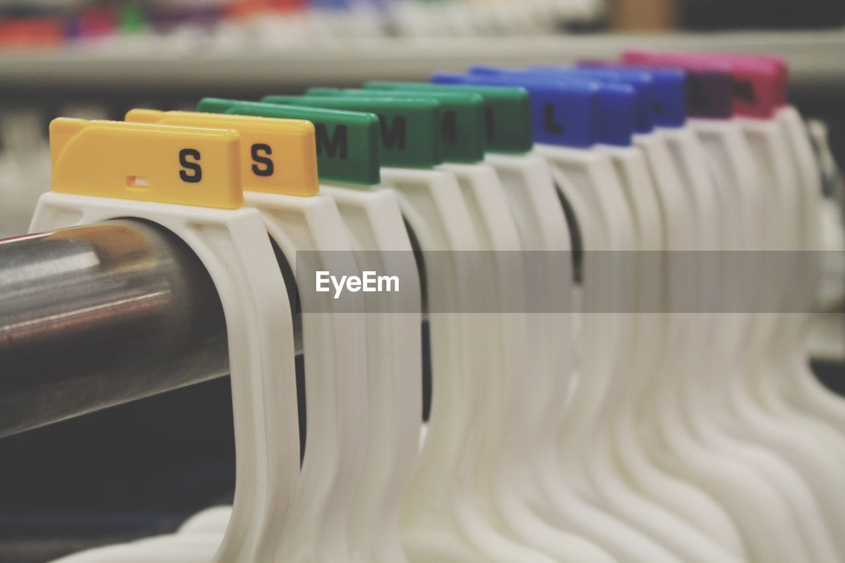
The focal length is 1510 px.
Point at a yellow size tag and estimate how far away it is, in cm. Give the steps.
Location: (146, 162)
Edges: (50, 151), (237, 171)
Size in the image = √((237 - 50)² + (171 - 151)²) = 188 px
Real size ≈ 3.2 cm
Distance = focal length × real size / size in the image = 1510 × 3.2 / 188 = 25.7 cm
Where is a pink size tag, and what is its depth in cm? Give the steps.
Location: (744, 78)
Edges: (624, 53), (785, 93)
Size in the image = √((785 - 624)² + (93 - 53)²) = 166 px
Real size ≈ 3.9 cm
Distance = focal length × real size / size in the image = 1510 × 3.9 / 166 = 35.5 cm
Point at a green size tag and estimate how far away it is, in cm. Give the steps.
Location: (331, 137)
Edges: (204, 98), (377, 157)
Size in the image = √((377 - 204)² + (157 - 98)²) = 183 px
Real size ≈ 3.3 cm
Distance = focal length × real size / size in the image = 1510 × 3.3 / 183 = 27.2 cm
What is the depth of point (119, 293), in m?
0.24
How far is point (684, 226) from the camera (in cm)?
32.7
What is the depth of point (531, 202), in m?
0.30
